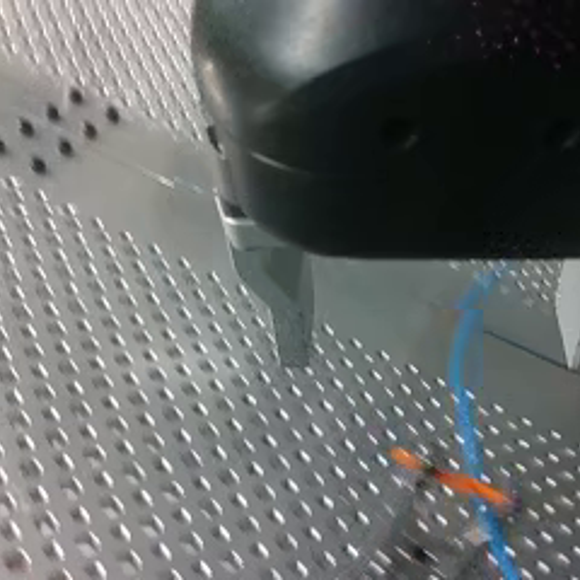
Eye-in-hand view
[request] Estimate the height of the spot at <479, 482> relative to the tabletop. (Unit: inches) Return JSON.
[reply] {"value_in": 0.0}
